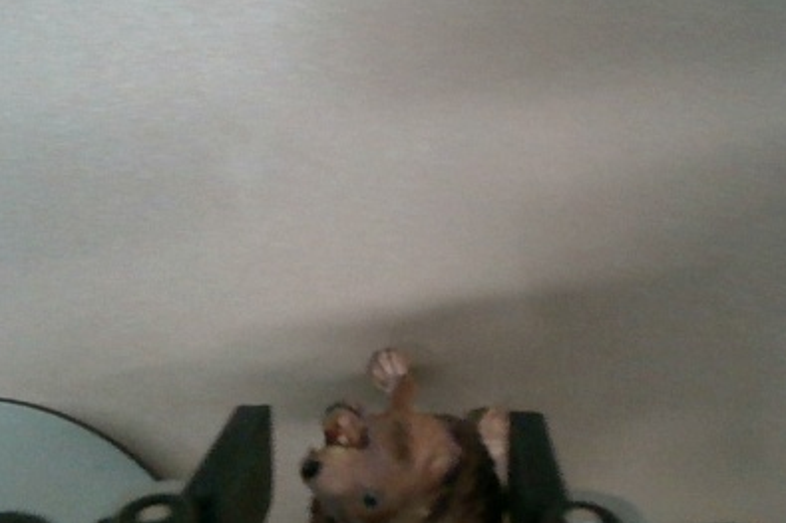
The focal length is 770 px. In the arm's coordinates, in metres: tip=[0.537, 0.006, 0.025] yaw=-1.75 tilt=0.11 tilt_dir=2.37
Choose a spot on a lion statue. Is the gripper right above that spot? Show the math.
Lion statue: at (400, 504)
Where the gripper would land: (387, 482)
Gap right in the image ≈ 0.006 m
Gap up in the image ≈ 0.015 m, ignoring height (the point only appears below the landing spot because of the viewpoint)
Image right, in the arm's axes = (cos(yaw), sin(yaw)) = (cos(-1.75), sin(-1.75)) = (-0.178, -0.984)
Image up, in the arm's axes = (-sin(yaw), cos(yaw)) = (0.984, -0.178)
Move = gap right × image right + gap up × image up = 0.006 × (-0.178, -0.984) + 0.015 × (0.984, -0.178) = (0.014, -0.009) m
Target = tip + move = (0.537, 0.006) + (0.014, -0.009) = (0.551, -0.003) m
Distance to move = √(0.014² + (-0.009)²) = 0.017 m
Lined up (within 0.02 m)? 0.017 < 0.02, so yes
